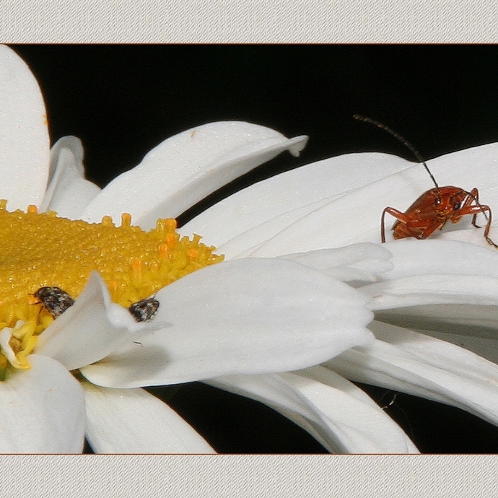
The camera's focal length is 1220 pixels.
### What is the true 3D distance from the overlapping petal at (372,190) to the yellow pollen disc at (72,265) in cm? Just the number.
2.3

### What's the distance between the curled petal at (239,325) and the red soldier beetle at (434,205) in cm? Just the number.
2.4

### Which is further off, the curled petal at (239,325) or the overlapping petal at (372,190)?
overlapping petal

